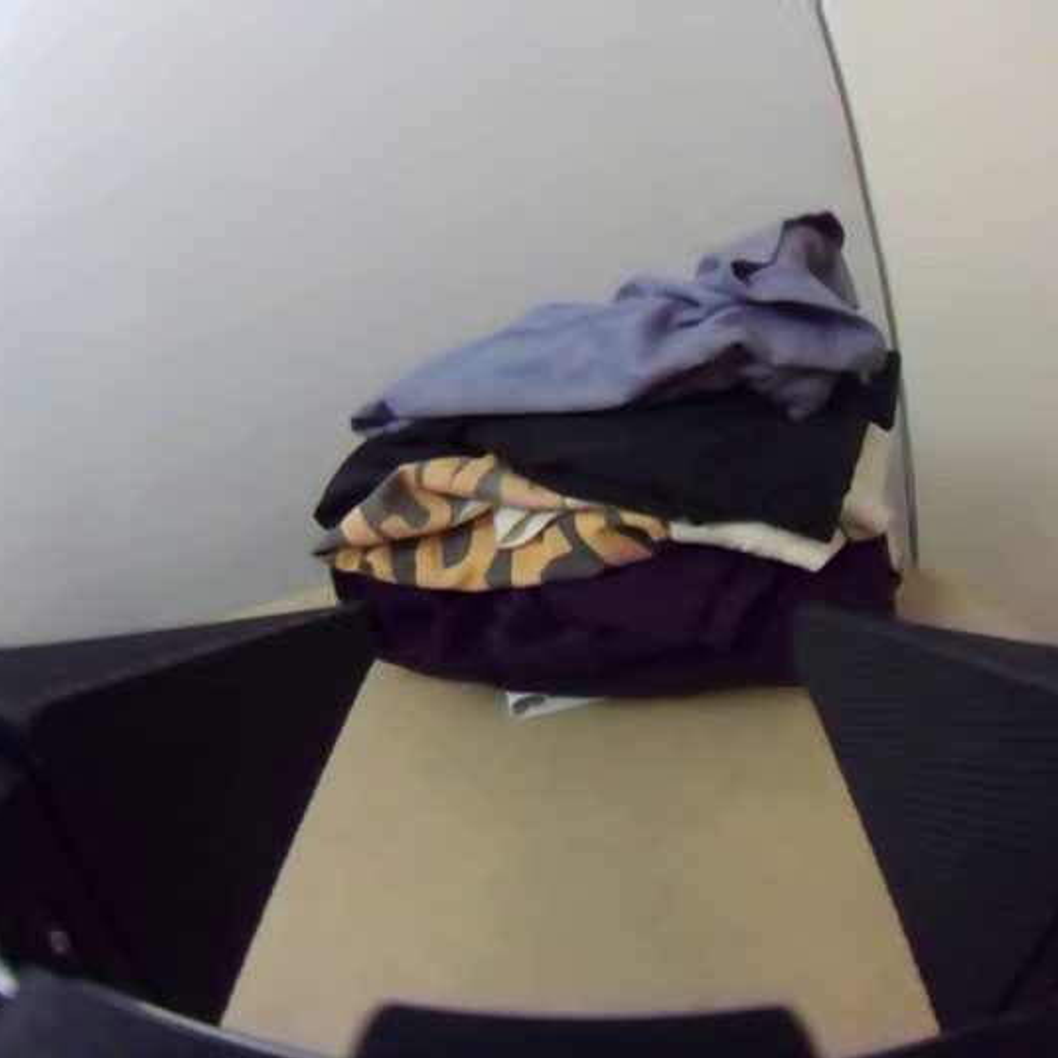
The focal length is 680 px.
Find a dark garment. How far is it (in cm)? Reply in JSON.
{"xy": [670, 626], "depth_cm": 28.9}
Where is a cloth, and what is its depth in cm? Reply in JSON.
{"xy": [427, 533], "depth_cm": 35.4}
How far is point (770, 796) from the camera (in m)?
0.243
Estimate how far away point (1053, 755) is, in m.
0.047
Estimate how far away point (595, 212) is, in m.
0.650
